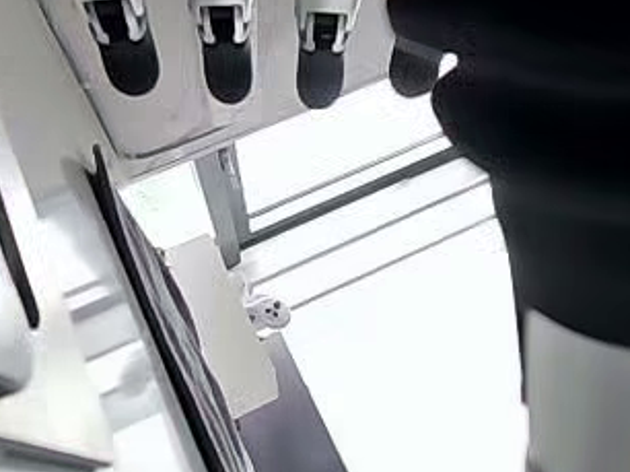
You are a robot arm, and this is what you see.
Query: Work out how far the surface at column 530, row 310 is from the camera's viewpoint.
Result: 7.6 cm
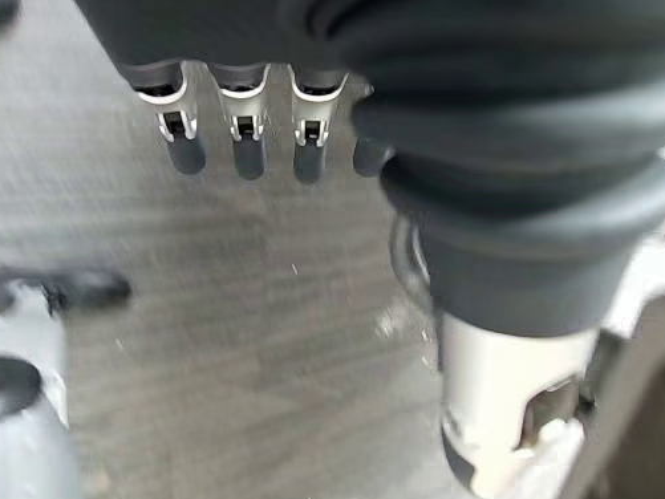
Query: Work out how far the surface at column 628, row 80 is from the camera's viewpoint.
Result: 4.7 cm
